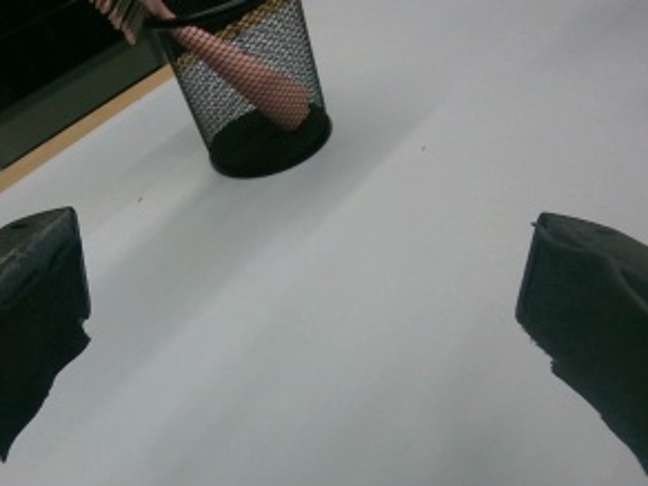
> Is the brush handle at column 249, row 78 more distant from the camera than 400 millimeters? Format: JSON
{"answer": false}
> Report the depth value at point column 540, row 376. Give it in mm. Format: JSON
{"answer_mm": 166}
> please estimate depth for point column 376, row 338
Give it in mm. Format: JSON
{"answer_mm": 190}
> How far is point column 555, row 176 located from the brush handle at column 249, row 78 in mm? Format: JSON
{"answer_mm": 157}
> What's the as-the-crow-flies distance from point column 376, row 338 to point column 34, row 54 in mm? Format: JSON
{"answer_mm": 1794}
> How far is point column 456, row 56 from where the picture was taken in mm? Format: JSON
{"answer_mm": 350}
> Please estimate how far point column 260, row 382 lies from point column 56, row 476. Give it in mm. Format: JSON
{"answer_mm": 85}
> What distance separates point column 260, row 382 from the camera in mm? Format: JSON
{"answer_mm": 185}
